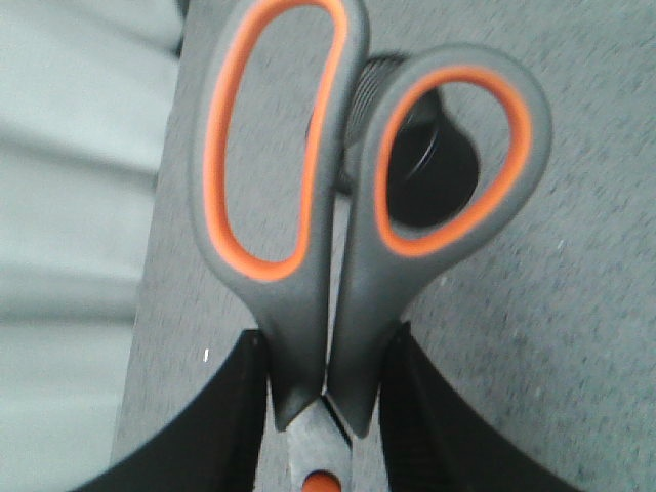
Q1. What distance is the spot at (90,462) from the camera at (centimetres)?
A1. 48.3 cm

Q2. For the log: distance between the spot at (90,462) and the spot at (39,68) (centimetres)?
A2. 36.1 cm

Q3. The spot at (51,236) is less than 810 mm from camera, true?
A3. yes

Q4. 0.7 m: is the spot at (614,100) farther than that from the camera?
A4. no

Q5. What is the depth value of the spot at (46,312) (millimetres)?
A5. 450 mm

